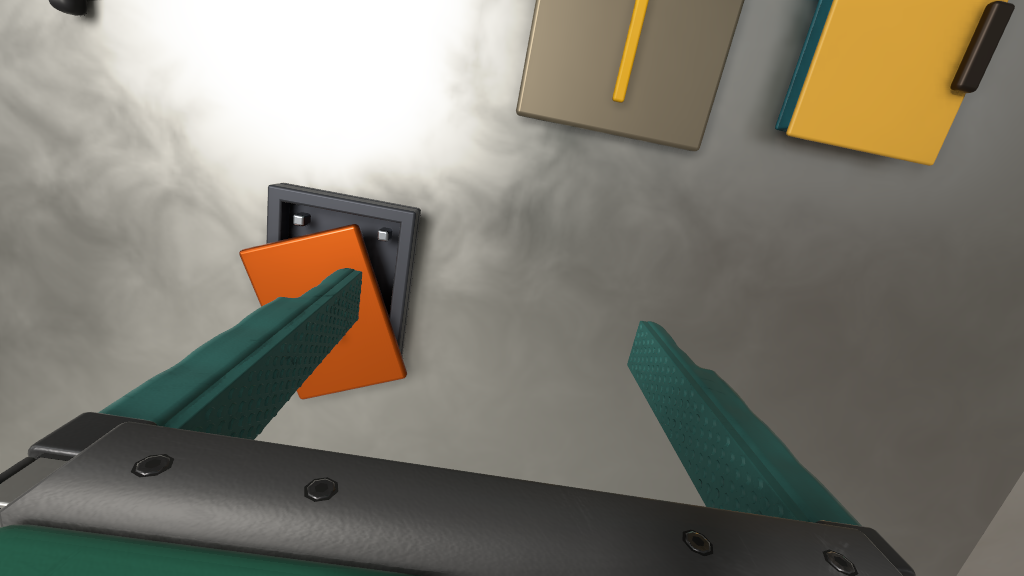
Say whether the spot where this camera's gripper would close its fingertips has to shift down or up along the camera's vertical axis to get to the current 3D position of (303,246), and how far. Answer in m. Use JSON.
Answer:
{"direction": "up", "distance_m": 0.043}

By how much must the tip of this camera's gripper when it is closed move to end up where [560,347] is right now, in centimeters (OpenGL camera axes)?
(4.5, -3.4, -15.3)

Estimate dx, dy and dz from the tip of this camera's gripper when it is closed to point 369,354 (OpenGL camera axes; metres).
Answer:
(-0.099, -0.034, -0.119)

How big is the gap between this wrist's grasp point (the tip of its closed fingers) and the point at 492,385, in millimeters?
176

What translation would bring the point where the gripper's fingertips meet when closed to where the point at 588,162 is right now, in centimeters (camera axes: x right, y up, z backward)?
(6.0, 10.4, -10.9)

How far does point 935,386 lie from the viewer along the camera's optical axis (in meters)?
0.377

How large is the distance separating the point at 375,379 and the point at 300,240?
113 mm

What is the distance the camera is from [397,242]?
1.064 ft

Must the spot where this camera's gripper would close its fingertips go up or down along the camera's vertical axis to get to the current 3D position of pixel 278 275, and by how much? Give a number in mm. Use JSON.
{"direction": "up", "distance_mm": 23}

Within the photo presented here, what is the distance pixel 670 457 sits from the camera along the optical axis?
1.294ft

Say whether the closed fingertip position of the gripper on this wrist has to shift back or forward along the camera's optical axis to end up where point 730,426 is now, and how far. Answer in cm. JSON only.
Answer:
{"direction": "back", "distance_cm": 7.8}

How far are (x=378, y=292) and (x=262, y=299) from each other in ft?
0.267

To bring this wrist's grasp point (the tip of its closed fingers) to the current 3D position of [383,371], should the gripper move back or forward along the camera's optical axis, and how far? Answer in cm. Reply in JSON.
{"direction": "forward", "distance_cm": 12.3}

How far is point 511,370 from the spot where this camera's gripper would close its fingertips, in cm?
16.7

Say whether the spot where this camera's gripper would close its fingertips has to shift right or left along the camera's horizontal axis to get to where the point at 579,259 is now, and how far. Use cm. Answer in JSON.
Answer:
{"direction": "right", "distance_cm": 5.7}

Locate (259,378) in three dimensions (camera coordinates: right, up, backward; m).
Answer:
(-0.066, -0.024, -0.116)

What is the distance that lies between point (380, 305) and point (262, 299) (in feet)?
0.270

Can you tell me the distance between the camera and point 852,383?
37.5cm

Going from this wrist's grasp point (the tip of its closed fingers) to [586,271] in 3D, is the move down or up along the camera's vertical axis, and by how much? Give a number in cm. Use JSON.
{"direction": "up", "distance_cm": 2.7}

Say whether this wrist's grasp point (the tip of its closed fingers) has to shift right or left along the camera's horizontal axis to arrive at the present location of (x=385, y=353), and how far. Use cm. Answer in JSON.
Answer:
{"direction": "left", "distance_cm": 8.7}
